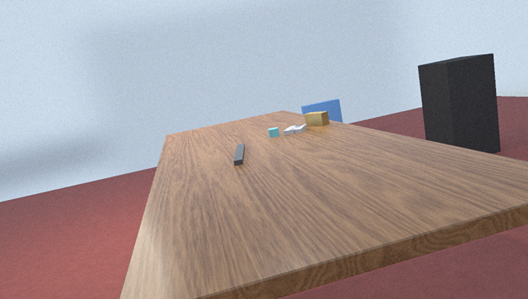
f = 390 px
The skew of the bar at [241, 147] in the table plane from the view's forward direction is 1°.
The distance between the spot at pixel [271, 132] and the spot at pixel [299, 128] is 10.1cm.
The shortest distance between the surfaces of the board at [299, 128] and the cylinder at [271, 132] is 1.7cm.
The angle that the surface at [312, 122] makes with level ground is 90°.
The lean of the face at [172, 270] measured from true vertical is 90°.
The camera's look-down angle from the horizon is 11°.
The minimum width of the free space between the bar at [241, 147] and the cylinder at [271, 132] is 13.6cm.
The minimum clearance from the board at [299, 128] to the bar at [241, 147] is 17.4cm.
